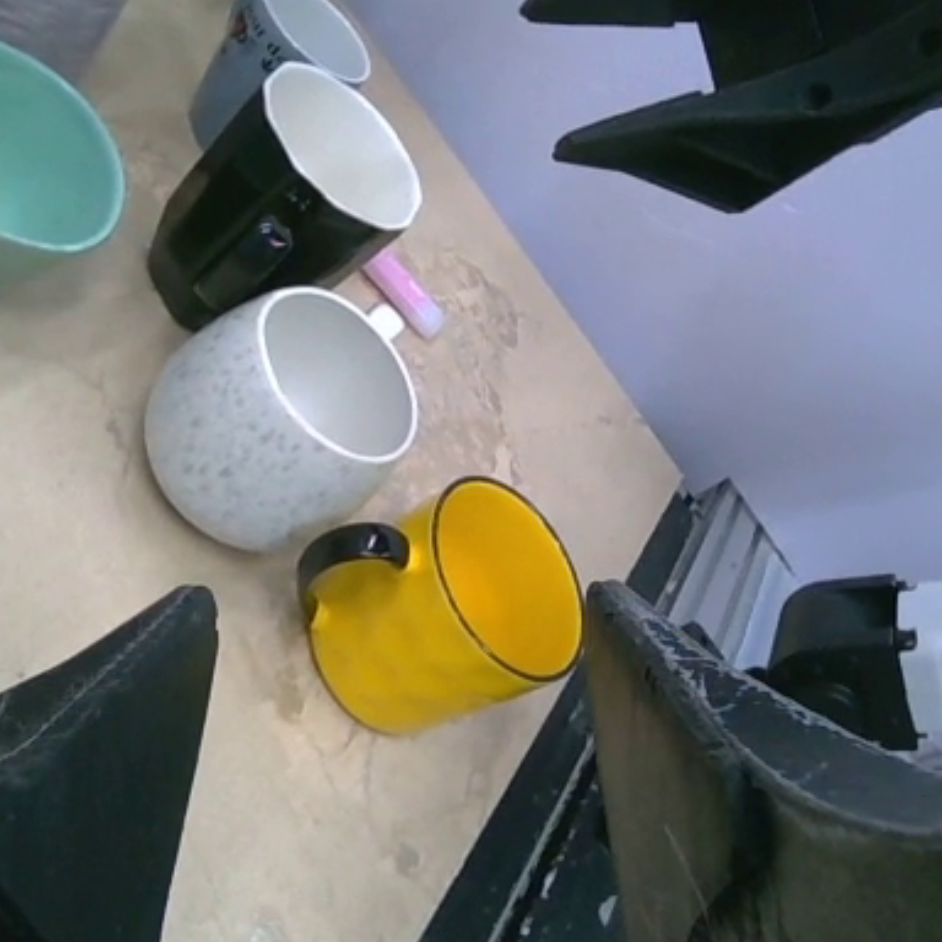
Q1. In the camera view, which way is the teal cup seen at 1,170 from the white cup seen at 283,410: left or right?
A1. left

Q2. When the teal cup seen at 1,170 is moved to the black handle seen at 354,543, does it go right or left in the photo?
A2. right

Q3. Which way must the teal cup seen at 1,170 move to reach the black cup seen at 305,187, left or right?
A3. right

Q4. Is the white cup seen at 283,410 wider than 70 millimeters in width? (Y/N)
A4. Y

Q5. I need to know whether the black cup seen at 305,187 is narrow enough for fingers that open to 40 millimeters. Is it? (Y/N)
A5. N

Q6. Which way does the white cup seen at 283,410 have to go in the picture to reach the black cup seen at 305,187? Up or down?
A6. up

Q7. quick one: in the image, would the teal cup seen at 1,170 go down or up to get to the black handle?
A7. down

